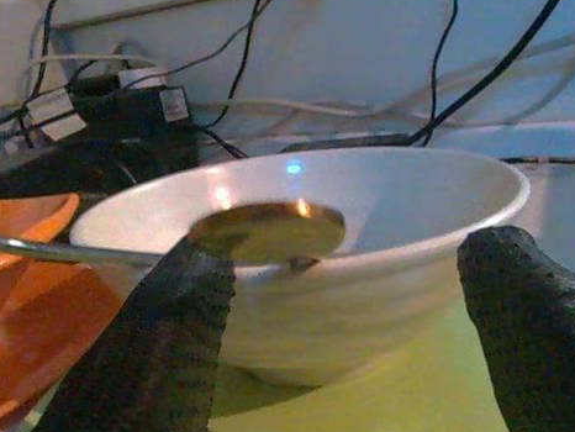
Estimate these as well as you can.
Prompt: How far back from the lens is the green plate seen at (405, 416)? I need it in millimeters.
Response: 152mm

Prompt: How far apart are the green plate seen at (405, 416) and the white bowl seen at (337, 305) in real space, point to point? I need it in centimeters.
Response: 5.8cm

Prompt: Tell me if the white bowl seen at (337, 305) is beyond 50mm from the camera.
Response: yes

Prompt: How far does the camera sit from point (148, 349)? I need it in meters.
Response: 0.068m

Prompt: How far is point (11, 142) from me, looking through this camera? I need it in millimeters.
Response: 627mm

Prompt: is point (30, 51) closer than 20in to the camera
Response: no

